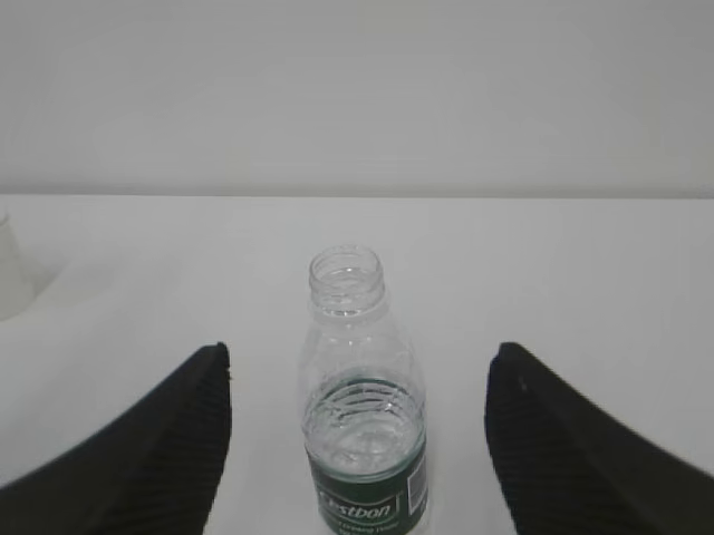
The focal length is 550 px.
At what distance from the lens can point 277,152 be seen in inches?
22.23

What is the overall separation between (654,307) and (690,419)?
0.097 metres

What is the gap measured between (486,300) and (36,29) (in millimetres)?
471

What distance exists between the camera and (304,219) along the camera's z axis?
1.728ft

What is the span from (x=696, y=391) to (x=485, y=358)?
129mm

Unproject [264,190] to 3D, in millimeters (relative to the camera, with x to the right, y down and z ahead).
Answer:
(-102, -62, 592)

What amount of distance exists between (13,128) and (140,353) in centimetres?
33.3

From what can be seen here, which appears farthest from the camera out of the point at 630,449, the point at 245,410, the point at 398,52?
the point at 398,52

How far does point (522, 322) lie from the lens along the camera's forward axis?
402 millimetres

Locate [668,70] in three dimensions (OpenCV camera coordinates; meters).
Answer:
(0.268, -0.153, 0.478)

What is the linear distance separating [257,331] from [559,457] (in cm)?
34.4

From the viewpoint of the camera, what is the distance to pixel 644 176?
54.3cm

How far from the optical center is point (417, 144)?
21.43 inches

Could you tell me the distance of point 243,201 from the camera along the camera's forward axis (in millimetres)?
558

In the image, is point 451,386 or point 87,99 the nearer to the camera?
point 451,386

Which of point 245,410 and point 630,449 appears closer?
point 630,449

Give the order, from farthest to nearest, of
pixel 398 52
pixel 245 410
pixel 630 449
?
1. pixel 398 52
2. pixel 245 410
3. pixel 630 449

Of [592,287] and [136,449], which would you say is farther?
[592,287]

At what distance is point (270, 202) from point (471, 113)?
215 millimetres

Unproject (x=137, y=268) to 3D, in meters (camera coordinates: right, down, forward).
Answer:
(-0.194, 0.018, 0.482)

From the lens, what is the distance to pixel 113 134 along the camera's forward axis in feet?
1.870

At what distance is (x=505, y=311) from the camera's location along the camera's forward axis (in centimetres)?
41.2

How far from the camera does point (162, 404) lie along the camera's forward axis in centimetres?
9.4
